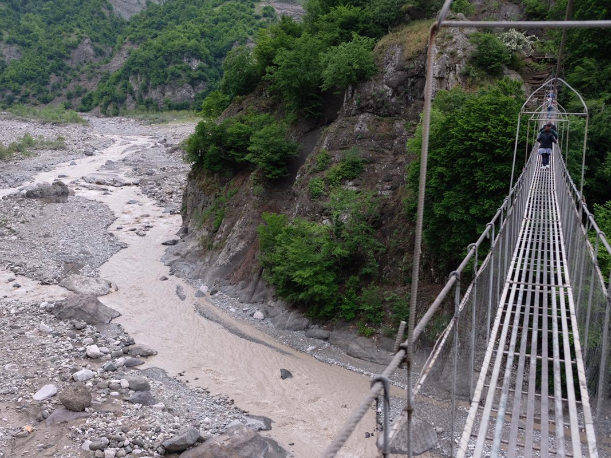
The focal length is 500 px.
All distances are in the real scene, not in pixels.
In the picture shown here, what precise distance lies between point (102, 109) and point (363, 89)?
71212 mm

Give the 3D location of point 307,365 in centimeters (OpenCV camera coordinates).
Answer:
(5, 381, 1402)

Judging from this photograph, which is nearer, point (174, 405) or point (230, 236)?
point (174, 405)

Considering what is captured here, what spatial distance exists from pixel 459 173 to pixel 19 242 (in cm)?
2107

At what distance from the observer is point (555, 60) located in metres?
17.5

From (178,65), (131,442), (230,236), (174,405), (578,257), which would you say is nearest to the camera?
(578,257)

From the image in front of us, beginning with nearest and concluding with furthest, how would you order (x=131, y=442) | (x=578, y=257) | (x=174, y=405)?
(x=578, y=257)
(x=131, y=442)
(x=174, y=405)

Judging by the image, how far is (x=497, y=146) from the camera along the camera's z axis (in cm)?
1239

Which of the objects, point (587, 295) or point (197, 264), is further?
point (197, 264)

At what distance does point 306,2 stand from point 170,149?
26.2 m

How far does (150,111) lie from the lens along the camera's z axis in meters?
76.0

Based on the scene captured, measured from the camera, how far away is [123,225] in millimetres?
28652

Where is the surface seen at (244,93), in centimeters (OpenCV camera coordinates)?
(-323, -724, 2687)

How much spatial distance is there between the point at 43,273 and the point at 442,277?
1556 cm

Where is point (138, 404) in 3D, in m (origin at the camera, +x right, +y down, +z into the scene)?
(-3.79, 3.99, 11.53)

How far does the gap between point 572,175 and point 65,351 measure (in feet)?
45.5

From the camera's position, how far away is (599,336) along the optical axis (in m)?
5.05

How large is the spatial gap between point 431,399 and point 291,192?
17.3 m

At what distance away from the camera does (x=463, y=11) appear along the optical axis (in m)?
19.4

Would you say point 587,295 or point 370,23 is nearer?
point 587,295

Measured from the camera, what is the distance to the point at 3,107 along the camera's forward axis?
256 feet

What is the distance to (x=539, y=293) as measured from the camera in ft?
21.6

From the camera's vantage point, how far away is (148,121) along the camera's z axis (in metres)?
71.3
